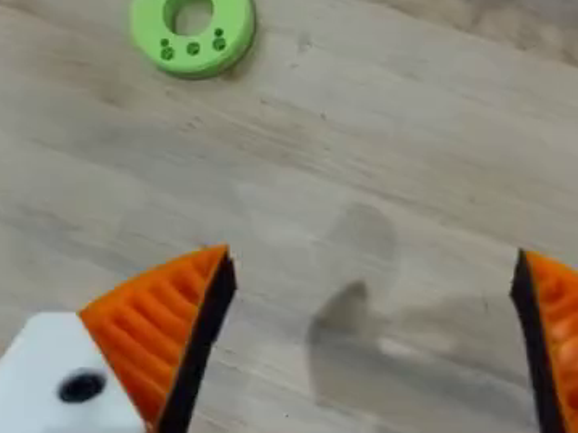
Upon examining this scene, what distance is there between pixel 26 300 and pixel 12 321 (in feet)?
0.061

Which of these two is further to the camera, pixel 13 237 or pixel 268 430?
pixel 13 237

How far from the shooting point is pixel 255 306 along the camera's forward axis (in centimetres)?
42.3

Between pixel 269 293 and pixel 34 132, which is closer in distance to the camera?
pixel 269 293

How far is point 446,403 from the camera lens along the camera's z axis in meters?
0.390

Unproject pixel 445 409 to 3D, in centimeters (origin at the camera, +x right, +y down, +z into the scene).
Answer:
(10.6, 13.2, 38.9)

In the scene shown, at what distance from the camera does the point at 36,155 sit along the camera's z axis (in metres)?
0.469

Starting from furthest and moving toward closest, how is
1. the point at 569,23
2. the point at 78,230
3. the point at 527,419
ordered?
1. the point at 78,230
2. the point at 569,23
3. the point at 527,419

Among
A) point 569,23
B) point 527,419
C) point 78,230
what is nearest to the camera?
point 527,419

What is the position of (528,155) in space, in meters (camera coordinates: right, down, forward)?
(0.169, -0.043, 0.401)

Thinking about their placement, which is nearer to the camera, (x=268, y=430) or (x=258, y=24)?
(x=268, y=430)

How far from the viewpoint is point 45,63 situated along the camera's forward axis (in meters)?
0.479

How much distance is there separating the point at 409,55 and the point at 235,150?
0.478 feet

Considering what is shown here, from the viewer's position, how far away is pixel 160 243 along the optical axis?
1.452 feet

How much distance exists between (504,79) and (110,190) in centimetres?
30.1

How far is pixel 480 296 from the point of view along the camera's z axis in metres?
0.395

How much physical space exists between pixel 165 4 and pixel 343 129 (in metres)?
0.160

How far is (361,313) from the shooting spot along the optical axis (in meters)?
0.409

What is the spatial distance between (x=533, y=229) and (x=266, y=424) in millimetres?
230

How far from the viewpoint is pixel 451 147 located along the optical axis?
1.353 feet

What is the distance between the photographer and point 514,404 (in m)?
0.381

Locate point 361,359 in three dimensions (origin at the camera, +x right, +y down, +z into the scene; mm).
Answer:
(51, 100, 404)

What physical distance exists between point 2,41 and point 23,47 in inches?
0.73
